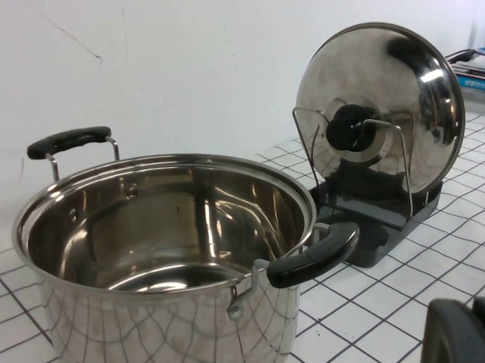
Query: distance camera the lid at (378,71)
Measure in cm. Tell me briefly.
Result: The z-distance from the camera to the lid at (378,71) is 53.6 cm.
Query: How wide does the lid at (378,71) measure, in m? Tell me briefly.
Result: The span of the lid at (378,71) from edge to edge is 0.188 m.
